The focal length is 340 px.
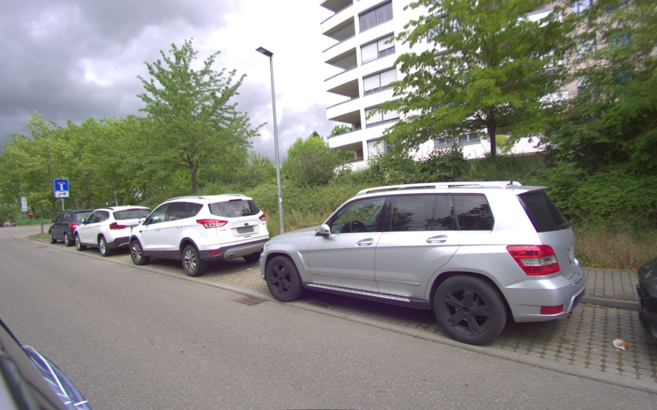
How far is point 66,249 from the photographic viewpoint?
1340 centimetres

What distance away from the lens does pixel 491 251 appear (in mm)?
3295

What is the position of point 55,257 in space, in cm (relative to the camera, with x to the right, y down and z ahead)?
(-908, 176, 1156)

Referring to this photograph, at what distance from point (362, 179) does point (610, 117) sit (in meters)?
6.76

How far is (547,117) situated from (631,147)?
1.68 m

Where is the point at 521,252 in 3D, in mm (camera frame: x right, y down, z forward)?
(1849, 442, 3185)

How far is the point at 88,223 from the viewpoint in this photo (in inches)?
474

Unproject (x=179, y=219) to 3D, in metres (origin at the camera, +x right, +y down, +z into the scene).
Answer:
(-3.18, 0.34, 7.52)

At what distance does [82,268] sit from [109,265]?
0.60 m

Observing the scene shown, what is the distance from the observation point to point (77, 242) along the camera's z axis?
12.8 meters

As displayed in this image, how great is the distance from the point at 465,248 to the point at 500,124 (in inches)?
321

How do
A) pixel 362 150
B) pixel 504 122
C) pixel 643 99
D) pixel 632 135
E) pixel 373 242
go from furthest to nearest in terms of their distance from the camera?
pixel 362 150, pixel 504 122, pixel 632 135, pixel 643 99, pixel 373 242

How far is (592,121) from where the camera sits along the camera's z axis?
7.61m

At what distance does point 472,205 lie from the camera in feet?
11.8

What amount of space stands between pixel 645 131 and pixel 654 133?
1161 mm

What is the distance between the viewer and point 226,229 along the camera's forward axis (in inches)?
277

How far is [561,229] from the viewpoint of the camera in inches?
127

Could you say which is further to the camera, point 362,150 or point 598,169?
point 362,150

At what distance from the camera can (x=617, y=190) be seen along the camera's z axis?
6.86 metres

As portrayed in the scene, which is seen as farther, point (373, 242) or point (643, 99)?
point (643, 99)

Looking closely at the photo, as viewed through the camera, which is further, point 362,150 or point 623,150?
point 362,150

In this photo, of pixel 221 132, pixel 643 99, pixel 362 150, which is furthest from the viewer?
pixel 362 150

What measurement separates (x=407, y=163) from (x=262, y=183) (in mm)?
7441
